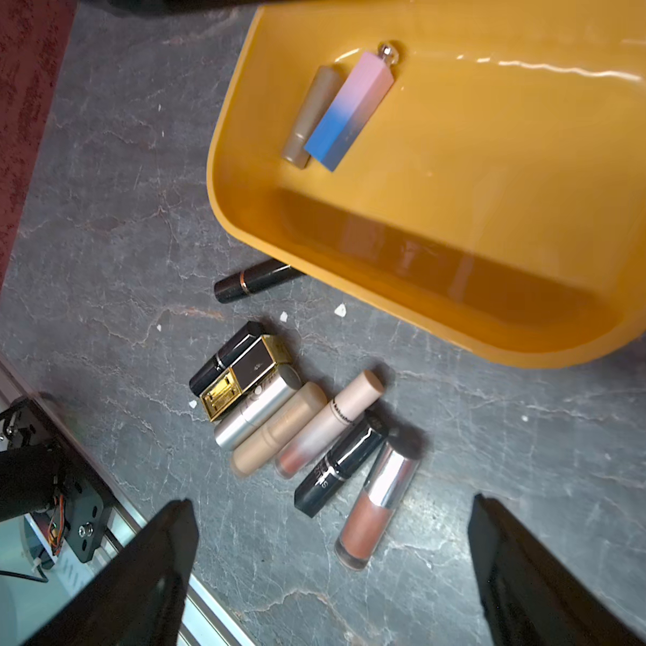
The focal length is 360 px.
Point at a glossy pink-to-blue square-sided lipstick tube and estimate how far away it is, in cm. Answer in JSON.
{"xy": [369, 82], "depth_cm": 23.4}
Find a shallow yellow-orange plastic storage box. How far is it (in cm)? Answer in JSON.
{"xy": [519, 205], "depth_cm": 20.4}
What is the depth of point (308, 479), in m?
0.239
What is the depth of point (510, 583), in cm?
7.5
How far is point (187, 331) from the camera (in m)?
0.328
